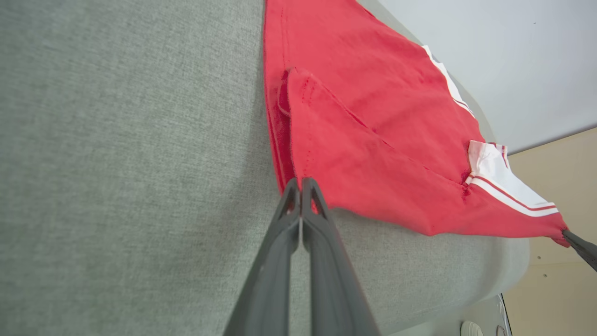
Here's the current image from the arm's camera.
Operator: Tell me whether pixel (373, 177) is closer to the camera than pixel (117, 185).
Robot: No.
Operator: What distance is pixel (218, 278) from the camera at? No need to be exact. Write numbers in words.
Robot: Eleven centimetres.
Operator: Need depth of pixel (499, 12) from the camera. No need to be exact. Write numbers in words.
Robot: Fifty-six centimetres.
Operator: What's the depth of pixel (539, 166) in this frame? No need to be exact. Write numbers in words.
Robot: Eighty-nine centimetres.
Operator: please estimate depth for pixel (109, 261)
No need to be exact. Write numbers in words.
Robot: Eight centimetres.
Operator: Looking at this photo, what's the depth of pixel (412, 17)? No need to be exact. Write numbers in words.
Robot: Fifty-eight centimetres.
